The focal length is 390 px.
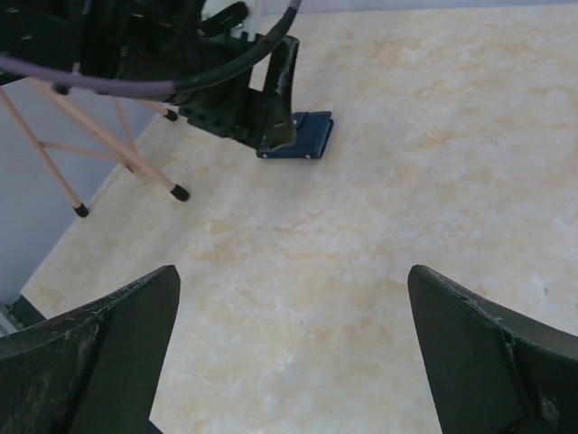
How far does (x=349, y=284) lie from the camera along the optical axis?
43.2 cm

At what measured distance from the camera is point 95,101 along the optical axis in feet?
2.372

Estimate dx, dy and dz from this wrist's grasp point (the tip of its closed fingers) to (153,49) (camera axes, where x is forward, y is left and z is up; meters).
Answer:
(0.113, 0.092, 0.133)

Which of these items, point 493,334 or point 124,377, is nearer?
point 493,334

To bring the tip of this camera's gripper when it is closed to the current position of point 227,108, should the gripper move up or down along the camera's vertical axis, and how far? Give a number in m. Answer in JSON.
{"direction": "up", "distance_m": 0.116}

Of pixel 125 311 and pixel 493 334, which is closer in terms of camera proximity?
pixel 493 334

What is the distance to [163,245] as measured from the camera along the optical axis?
1.944 ft

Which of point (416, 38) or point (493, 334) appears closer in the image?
point (493, 334)

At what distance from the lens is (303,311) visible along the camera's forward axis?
1.437 feet

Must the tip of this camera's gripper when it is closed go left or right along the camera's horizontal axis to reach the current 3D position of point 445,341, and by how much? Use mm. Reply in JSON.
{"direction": "right", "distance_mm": 43}

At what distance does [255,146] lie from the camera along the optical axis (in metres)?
0.354

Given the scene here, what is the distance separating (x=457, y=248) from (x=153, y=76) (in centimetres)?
32.5

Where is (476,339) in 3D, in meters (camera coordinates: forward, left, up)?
(0.091, -0.045, -0.029)

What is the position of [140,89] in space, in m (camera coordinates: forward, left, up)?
(0.261, 0.098, 0.084)

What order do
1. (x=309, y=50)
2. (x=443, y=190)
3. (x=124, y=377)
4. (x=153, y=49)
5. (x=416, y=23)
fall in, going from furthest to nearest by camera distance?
(x=309, y=50) > (x=416, y=23) > (x=443, y=190) > (x=153, y=49) > (x=124, y=377)

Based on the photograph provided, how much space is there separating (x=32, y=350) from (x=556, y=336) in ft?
0.344

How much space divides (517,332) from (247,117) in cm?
30.5

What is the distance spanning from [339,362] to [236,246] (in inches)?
8.35

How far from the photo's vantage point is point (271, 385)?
41.1 cm

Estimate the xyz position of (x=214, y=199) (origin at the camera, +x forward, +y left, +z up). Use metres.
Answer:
(0.596, 0.112, 0.027)

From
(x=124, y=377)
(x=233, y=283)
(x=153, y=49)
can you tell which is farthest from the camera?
(x=233, y=283)

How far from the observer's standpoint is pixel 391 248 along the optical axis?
0.432 meters

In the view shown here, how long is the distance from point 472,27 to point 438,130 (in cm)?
19.2

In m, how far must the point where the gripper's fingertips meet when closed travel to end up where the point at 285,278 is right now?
0.326

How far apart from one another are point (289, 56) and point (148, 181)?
1.440ft

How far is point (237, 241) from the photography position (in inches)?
21.02

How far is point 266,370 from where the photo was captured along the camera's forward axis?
0.422 metres
